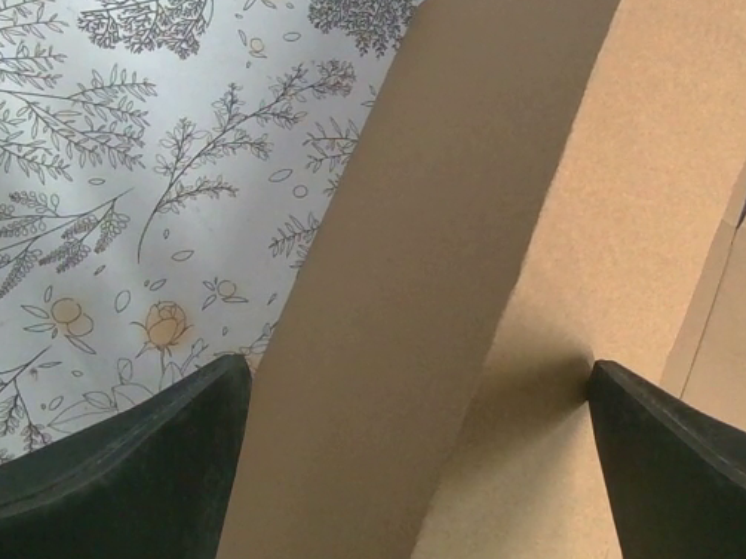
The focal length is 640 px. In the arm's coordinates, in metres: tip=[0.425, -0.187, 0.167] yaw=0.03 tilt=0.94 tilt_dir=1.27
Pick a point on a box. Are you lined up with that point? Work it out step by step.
Box: pixel (534, 214)
Going straight down, the gripper lands at: (370, 351)
Gap right in the image ≈ 0.022 m
Gap up in the image ≈ 0.034 m
Image right, in the arm's axes = (cos(yaw), sin(yaw)) = (cos(0.03), sin(0.03)) = (1.000, 0.030)
Image up, in the arm's axes = (-sin(yaw), cos(yaw)) = (-0.030, 1.000)
Move = gap right * image right + gap up * image up = 0.022 * (1.000, 0.030) + 0.034 * (-0.030, 1.000) = (0.021, 0.035) m
New position = tip + move = (0.425, -0.187) + (0.021, 0.035) = (0.446, -0.152) m
Length of the move = sqrt(0.021^2 + 0.035^2) = 0.041 m
Lined up (within 0.02 m)? 0.041 >= 0.02, so no
